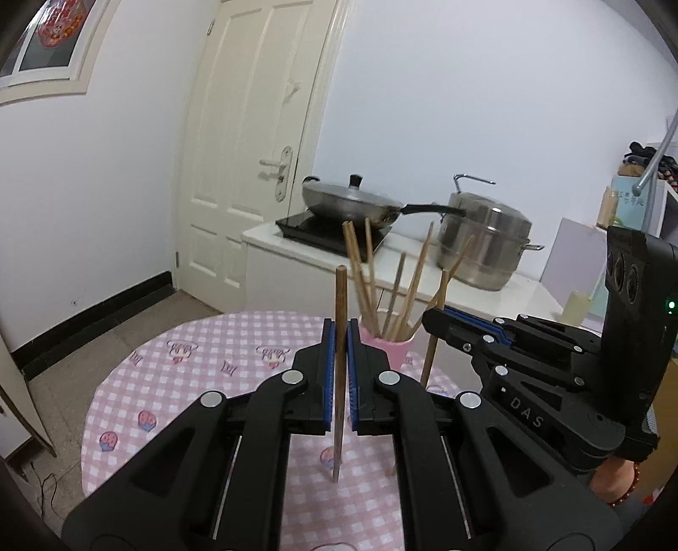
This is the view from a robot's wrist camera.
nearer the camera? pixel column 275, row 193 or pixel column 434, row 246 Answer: Pixel column 434, row 246.
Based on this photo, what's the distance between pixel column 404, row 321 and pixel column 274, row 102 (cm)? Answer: It's about 111.7cm.
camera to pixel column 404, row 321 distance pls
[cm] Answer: The camera is 35.5cm from pixel column 404, row 321.
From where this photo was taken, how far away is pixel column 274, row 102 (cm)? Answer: About 101.5cm.
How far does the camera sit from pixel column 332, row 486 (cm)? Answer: I'd say 20.6cm.
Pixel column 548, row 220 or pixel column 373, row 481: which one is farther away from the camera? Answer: Pixel column 548, row 220, by depth.
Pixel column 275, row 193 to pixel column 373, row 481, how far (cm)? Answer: approx 113.0cm
